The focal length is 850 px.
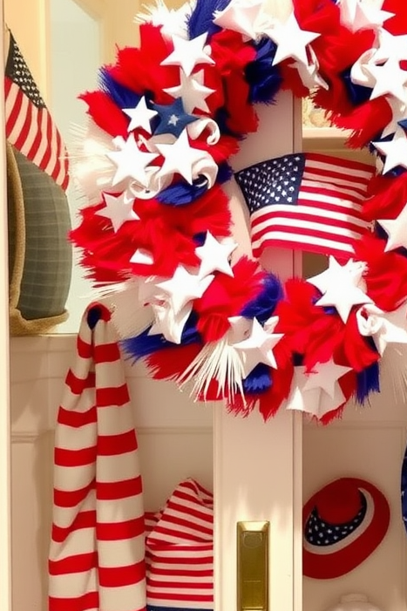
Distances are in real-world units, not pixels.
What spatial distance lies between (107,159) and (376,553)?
0.94 meters

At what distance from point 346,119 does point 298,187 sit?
0.11m

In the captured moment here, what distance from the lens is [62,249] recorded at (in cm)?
124

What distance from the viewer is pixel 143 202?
104 centimetres

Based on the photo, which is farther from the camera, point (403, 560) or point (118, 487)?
point (403, 560)

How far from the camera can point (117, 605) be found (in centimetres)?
128

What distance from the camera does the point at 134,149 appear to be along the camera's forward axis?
3.37ft

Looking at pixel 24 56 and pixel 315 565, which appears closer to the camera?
pixel 24 56

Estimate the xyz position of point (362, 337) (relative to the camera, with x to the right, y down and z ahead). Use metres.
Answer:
(0.19, 0.04, 1.03)

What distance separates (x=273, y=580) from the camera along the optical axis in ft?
3.92

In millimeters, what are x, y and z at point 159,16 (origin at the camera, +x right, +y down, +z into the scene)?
(-54, -362, 1063)

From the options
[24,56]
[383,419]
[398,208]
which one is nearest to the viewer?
[398,208]

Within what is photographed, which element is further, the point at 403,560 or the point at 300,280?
the point at 403,560

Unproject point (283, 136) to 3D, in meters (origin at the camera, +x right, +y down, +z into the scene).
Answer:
(0.11, -0.23, 1.15)

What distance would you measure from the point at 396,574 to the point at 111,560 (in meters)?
0.59

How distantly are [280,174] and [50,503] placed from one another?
588mm

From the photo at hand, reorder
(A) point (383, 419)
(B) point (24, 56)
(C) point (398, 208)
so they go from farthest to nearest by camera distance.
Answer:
(A) point (383, 419) > (B) point (24, 56) > (C) point (398, 208)

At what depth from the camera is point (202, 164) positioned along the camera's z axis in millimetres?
1030

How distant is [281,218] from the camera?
1077 millimetres

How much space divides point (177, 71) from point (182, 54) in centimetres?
3

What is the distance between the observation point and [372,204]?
1033 millimetres

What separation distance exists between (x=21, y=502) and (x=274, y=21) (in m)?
0.75

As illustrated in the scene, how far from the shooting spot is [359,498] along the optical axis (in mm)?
1546
